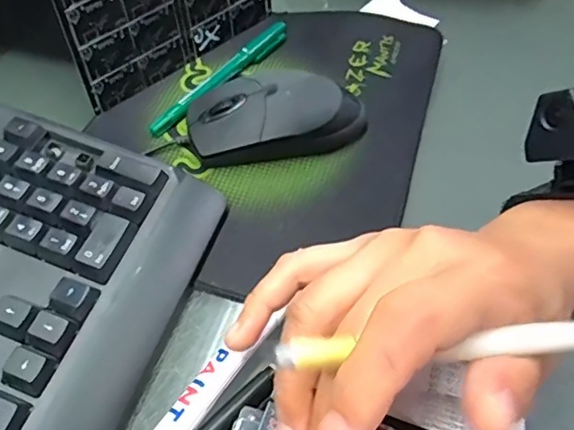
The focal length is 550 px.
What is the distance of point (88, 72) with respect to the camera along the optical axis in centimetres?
33.9

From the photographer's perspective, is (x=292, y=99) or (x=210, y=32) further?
(x=210, y=32)

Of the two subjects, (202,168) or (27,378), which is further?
(202,168)

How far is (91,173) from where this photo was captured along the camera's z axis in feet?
0.95

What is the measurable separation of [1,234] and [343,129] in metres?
0.20

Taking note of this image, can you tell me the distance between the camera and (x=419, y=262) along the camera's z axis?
0.613 feet

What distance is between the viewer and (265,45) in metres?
0.41

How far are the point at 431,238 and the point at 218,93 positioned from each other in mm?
196

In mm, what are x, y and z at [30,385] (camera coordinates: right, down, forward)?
(-110, 73, 221)

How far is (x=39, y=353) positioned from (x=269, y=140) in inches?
6.72

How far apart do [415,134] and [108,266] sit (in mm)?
216

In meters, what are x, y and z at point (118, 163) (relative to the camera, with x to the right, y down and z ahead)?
(-0.093, -0.028, 0.294)

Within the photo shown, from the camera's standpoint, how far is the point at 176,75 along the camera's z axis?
38.7 cm

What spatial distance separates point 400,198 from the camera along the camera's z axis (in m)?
0.34

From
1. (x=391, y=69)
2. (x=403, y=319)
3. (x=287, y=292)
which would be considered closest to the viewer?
(x=403, y=319)

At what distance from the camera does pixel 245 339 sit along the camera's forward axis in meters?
0.21

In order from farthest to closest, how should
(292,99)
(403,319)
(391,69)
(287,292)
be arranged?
1. (391,69)
2. (292,99)
3. (287,292)
4. (403,319)

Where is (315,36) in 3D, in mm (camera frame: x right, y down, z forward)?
(19, -132, 421)

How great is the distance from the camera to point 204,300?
0.939 ft

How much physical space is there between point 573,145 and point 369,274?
11.1 centimetres

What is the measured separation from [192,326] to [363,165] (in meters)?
0.15

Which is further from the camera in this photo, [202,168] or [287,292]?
[202,168]

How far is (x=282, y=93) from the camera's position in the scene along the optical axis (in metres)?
0.33
